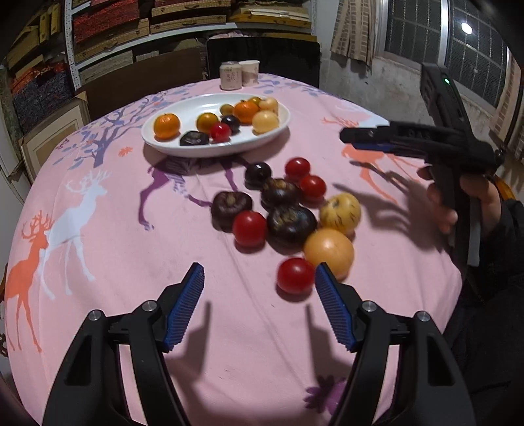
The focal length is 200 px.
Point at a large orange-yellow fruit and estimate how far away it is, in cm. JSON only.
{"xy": [328, 246], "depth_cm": 14.8}
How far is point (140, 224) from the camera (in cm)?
19.2
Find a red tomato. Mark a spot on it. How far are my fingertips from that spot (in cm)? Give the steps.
Where the fingertips would meet: at (258, 268), depth ≈ 13.1 cm
Red tomato: at (295, 275), depth ≈ 13.7 cm
Forward = object depth - fingertip depth = 13.7 - 13.1 = 0.6 cm
Right of the fingertips ≈ 2.6 cm
Down from the fingertips ≈ 0.8 cm
Total distance = sqrt(forward^2 + right^2 + down^2) = sqrt(0.6^2 + 2.6^2 + 0.8^2) = 2.8 cm
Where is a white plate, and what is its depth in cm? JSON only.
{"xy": [188, 110], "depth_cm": 36.8}
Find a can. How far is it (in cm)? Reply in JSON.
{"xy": [230, 70], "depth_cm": 47.3}
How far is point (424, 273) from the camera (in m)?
0.150
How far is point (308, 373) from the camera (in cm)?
10.5
